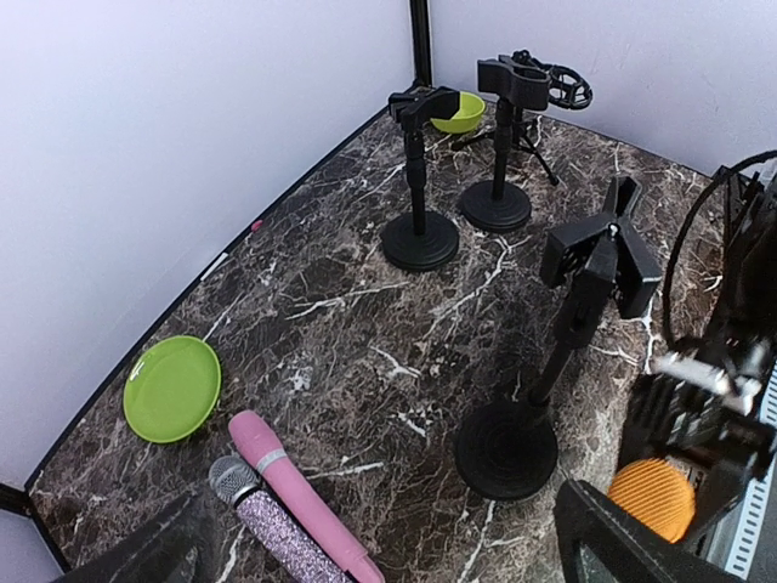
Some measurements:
1. If you removed whichever of the purple glitter microphone at pixel (233, 480) or the orange microphone at pixel (648, 488) is further left in the image, which would remain?
The orange microphone
2. Trimming a strip off just one side edge, which side, left or right, would you crop to cut out the purple glitter microphone at pixel (233, 480) but keep the orange microphone at pixel (648, 488)?
Left
3. Comparing closeness to the camera, which of these claims is accurate: the purple glitter microphone at pixel (233, 480) is nearer or the orange microphone at pixel (648, 488) is nearer?
The orange microphone is nearer
4. With two side-by-side cameras at this spot, which would have the smaller pixel offset between views: the purple glitter microphone at pixel (233, 480) or the orange microphone at pixel (648, 488)?
The purple glitter microphone
